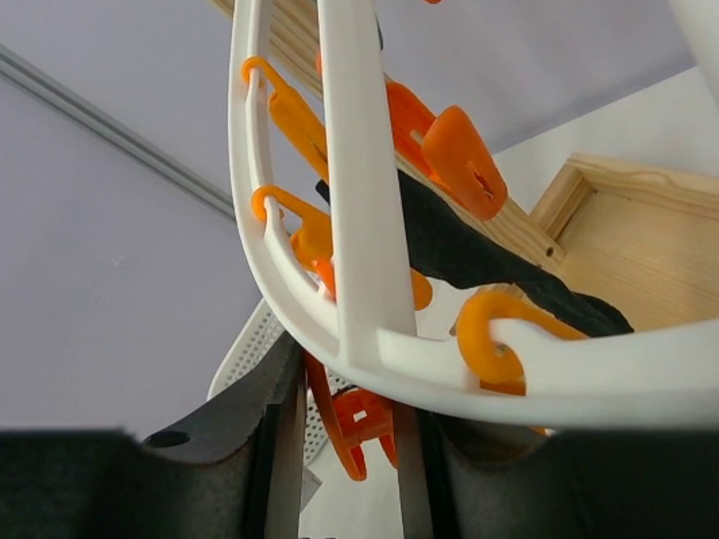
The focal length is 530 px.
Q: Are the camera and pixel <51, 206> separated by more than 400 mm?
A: yes
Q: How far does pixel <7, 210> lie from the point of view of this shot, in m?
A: about 0.739 m
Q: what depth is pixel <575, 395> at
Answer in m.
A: about 0.076 m
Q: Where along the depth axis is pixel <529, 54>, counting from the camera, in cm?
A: about 60.7 cm
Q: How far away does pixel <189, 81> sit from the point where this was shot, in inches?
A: about 29.4 in
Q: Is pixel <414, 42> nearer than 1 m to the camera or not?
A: yes
